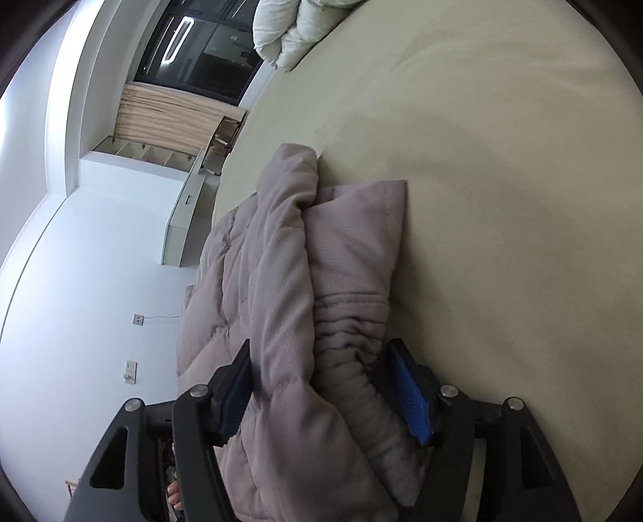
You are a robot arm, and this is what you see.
Q1. I'm checking: pixel (x=470, y=112) further than 0.2 feet from the camera?
A1. yes

Q2. what is distance between pixel (x=131, y=151) and pixel (x=147, y=146)
In feet, please. Tell me briefly.
A2. Roughly 0.7 feet.

Q3. Determine whether pixel (x=165, y=246) is positioned at a distance of less than 2 feet from the camera.
A3. no

